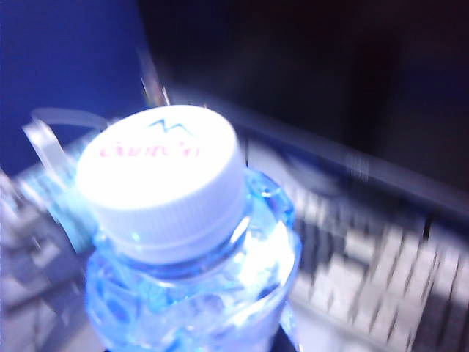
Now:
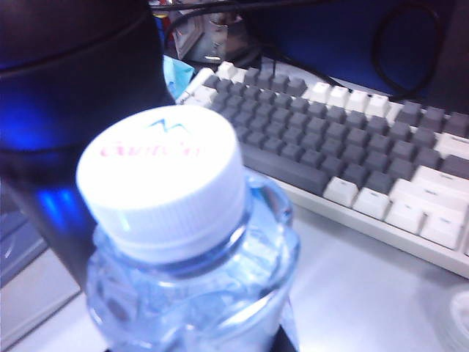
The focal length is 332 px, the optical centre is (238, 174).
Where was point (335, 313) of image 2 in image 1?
out of view
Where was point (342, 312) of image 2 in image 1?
out of view
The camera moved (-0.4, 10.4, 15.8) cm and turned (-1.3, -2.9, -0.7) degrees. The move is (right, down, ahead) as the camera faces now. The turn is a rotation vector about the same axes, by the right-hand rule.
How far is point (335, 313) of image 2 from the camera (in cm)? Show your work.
In image 1: out of view, so can't triangulate
Depth by eye: about 23.0 cm
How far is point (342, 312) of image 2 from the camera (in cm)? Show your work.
In image 1: out of view, so can't triangulate
Depth by eye: about 23.0 cm
